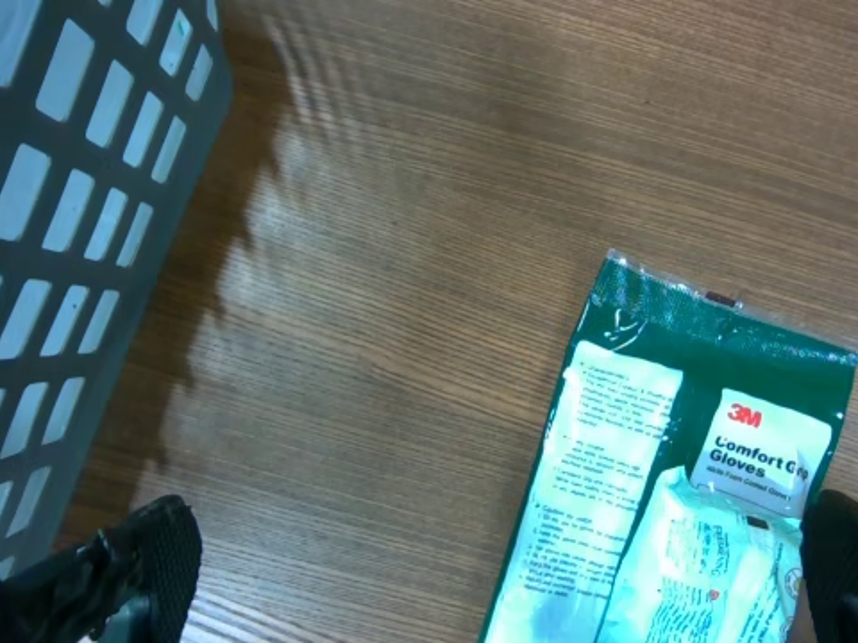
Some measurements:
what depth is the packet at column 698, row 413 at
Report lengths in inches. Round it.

~11 inches

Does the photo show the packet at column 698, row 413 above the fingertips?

yes

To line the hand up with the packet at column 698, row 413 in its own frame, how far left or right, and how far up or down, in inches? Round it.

4 inches right and 3 inches down

